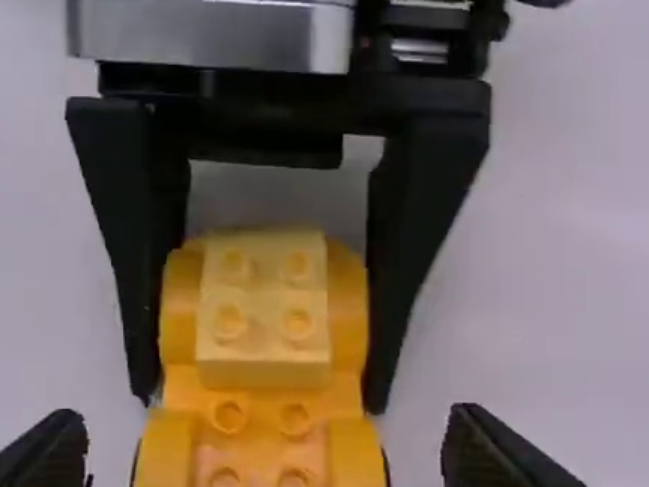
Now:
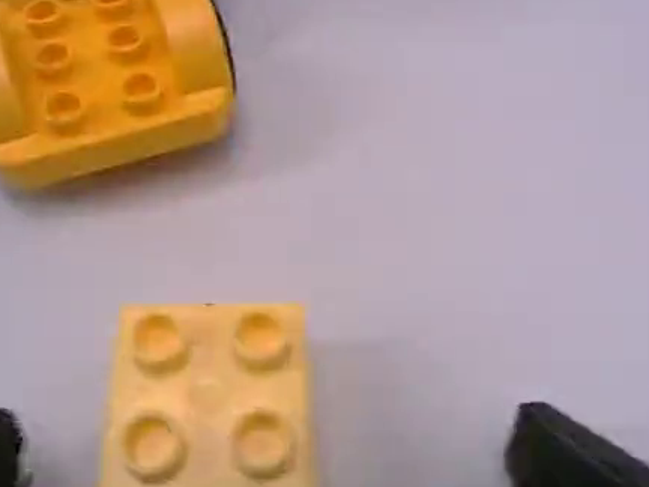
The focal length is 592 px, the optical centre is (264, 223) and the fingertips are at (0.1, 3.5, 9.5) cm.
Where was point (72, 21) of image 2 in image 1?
[254, 427]
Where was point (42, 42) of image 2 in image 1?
[221, 458]
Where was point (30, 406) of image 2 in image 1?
out of view
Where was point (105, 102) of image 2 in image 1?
out of view
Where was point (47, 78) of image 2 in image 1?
out of view
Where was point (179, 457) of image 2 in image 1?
out of view
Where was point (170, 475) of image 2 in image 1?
out of view
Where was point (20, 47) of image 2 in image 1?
[200, 453]
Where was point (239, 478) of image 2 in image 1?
out of view
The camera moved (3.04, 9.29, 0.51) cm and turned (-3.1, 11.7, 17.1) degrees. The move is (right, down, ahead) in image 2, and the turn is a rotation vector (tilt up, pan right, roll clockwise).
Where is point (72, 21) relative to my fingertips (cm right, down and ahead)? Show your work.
In image 1: (254, 427)
Lens distortion: small
With the camera's turn undone = (254, 427) rotated by (3.1, -11.7, -17.1) degrees = (190, 407)
Disparity in y = 407 − 21 = 386 px
Pixels from centre = 407 − 223 = 184 px
Depth = (focal length × move down − pixels from centre × move ahead) ÷ disparity = (592 × 9.29 − 184 × 0.51) ÷ 386 = (5499.68 − 93.84) ÷ 386 = 5405.84 ÷ 386 = 14.0 cm
Right of the camera = (x − centre x) × depth ÷ focal length = (72 − 264) × 14.0 ÷ 592 = -4.5 cm
Down from the camera = (y − centre y) × depth ÷ focal length = (21 − 223) × 14.0 ÷ 592 = -4.8 cm
From the fingertips = (right, down, depth) − fingertips = (-4.5, -4.8, 14.0) − (0.1, 3.5, 9.5) = (-4.6, -8.3, 4.5) cm
Between the fingers? no
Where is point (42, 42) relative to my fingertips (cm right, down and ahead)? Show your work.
In image 1: (221, 458)
Lens distortion: small
With the camera's turn undone = (221, 458) rotated by (3.1, -11.7, -17.1) degrees = (168, 447)
Disparity in y = 447 − 42 = 405 px
Pixels from centre = 447 − 223 = 224 px
Depth = (focal length × move down − pixels from centre × move ahead) ÷ disparity = (592 × 9.29 − 224 × 0.51) ÷ 405 = (5499.68 − 114.24) ÷ 405 = 5385.44 ÷ 405 = 13.3 cm
Right of the camera = (x − centre x) × depth ÷ focal length = (42 − 264) × 13.3 ÷ 592 = -5.0 cm
Down from the camera = (y − centre y) × depth ÷ focal length = (42 − 223) × 13.3 ÷ 592 = -4.1 cm
From the fingertips = (right, down, depth) − fingertips = (-5.0, -4.1, 13.3) − (0.1, 3.5, 9.5) = (-5.1, -7.6, 3.8) cm
Between the fingers? no
